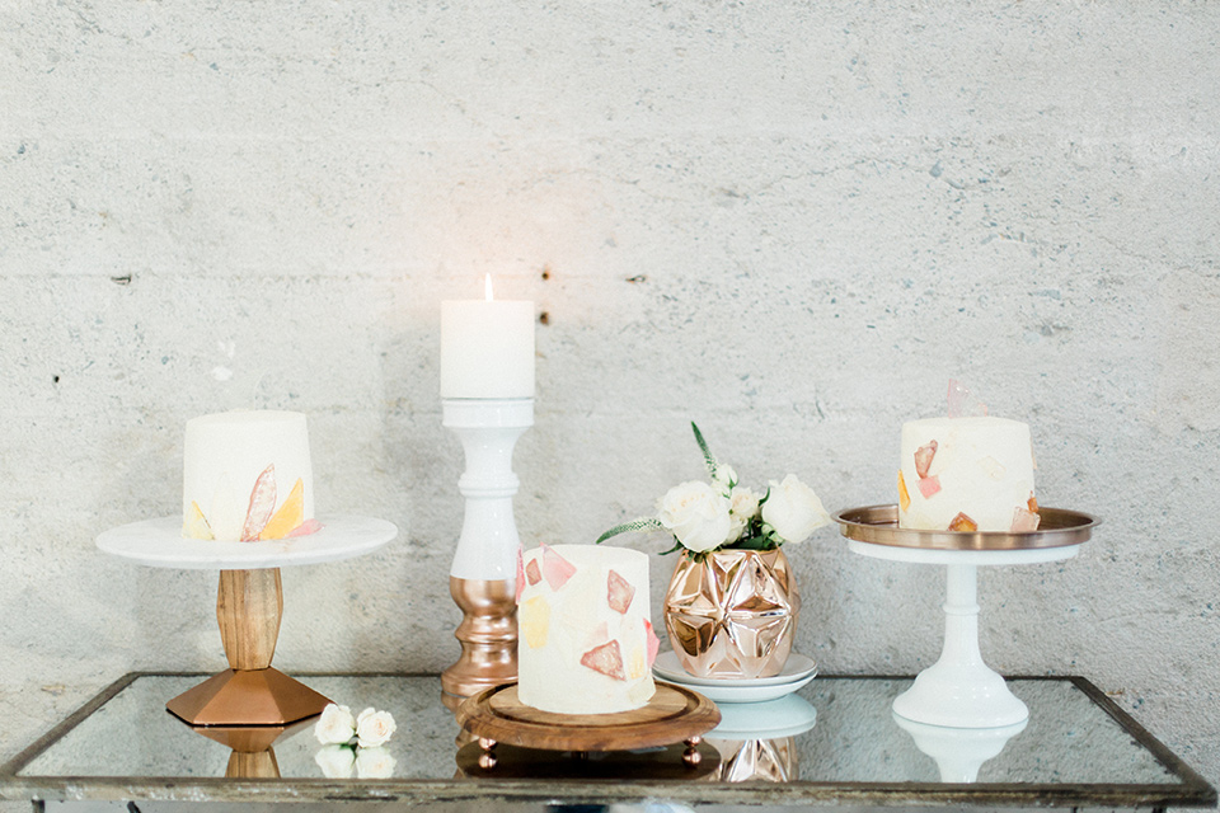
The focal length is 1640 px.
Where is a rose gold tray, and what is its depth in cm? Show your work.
Location: (965, 540)
Edges: (840, 530), (1092, 532)
Apparent span = √((1092 - 840)² + (532 - 530)²) = 252 px
Physical span ≈ 23.6 cm
Distance from the camera = focal length · physical span / apparent span = 1640 · 23.6 / 252 = 153.6 cm
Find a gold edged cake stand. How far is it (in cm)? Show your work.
Location: (247, 609)
Edges: (244, 725), (247, 543)
Apparent span = √((247 - 244)² + (725 - 543)²) = 182 px
Physical span ≈ 18.0 cm
Distance from the camera = focal length · physical span / apparent span = 1640 · 18.0 / 182 = 162.2 cm
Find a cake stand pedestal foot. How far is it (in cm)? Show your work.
Location: (961, 671)
Edges: (960, 564), (961, 727)
Apparent span = √((961 - 960)² + (727 - 564)²) = 163 px
Physical span ≈ 15.8 cm
Distance from the camera = focal length · physical span / apparent span = 1640 · 15.8 / 163 = 159.0 cm
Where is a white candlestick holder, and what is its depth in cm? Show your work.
Location: (487, 543)
Edges: (477, 692), (489, 400)
Apparent span = √((489 - 477)² + (692 - 400)²) = 292 px
Physical span ≈ 29.8 cm
Distance from the camera = focal length · physical span / apparent span = 1640 · 29.8 / 292 = 167.4 cm
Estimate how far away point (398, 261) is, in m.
1.81
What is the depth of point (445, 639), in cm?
182.0
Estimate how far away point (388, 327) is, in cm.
181.1
